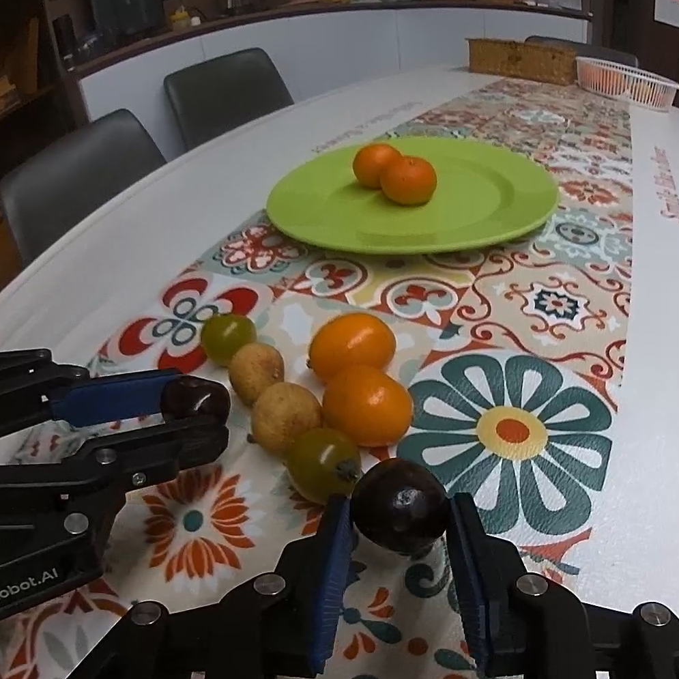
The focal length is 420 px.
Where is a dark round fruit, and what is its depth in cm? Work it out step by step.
Pixel: (398, 505)
Edge pixels: (381, 546), (421, 466)
Span in the image = √((421 - 381)² + (546 - 466)²) = 89 px
Physical span ≈ 2.5 cm
Depth = focal length · physical span / span in the image = 420 · 2.5 / 89 = 11.8 cm
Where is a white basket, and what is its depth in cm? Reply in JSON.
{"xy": [603, 76], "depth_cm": 65.4}
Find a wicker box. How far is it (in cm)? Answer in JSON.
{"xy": [535, 61], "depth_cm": 71.6}
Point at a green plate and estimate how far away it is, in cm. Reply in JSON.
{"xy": [493, 194], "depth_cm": 29.5}
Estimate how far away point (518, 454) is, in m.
0.161
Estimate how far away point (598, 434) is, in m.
0.165
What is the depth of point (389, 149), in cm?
28.8
